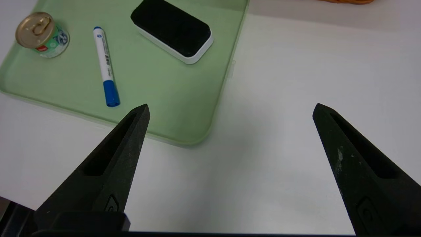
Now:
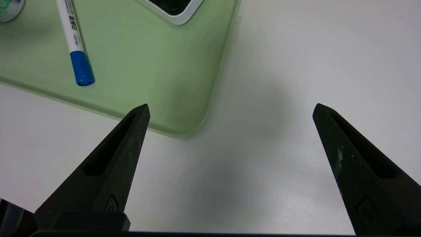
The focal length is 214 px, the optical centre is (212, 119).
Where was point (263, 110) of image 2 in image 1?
[252, 126]
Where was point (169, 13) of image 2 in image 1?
[184, 56]
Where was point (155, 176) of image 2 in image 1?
[165, 179]
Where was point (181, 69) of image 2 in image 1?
[190, 96]
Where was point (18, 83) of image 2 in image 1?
[54, 104]
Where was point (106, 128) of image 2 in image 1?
hidden
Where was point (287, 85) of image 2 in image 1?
[269, 108]
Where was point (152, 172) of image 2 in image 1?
[163, 176]
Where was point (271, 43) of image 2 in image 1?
[257, 79]
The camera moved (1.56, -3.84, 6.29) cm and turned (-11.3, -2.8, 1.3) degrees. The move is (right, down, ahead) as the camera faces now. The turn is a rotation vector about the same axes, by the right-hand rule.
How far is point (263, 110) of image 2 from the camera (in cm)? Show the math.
In image 1: (252, 126)
Lens distortion: small
Corrected for the turn = (252, 126) rotated by (11.3, 2.8, -1.3) degrees = (263, 82)
Parallax in y = 82 - 110 = -28 px
Pixels from centre = 82 - 119 = -37 px
Depth = (focal length * move down - pixels from centre * move ahead) / parallax = (214 * (-3.84) - (-37) * 6.29) / (-28) = (-821.76 - (-232.73)) / (-28) = -589.03 / (-28) = 21.0 cm
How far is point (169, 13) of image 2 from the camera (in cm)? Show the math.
In image 1: (184, 56)
Lens distortion: small
Corrected for the turn = (184, 56) rotated by (11.3, 2.8, -1.3) degrees = (191, 8)
Parallax in x = 191 - 169 = 22 px
Pixels from centre = 191 - 212 = -21 px
Depth = (focal length * move right - pixels from centre * move ahead) / parallax = (214 * 1.56 - (-21) * 6.29) / 22 = (333.84 - (-132.09)) / 22 = 465.93 / 22 = 21.2 cm
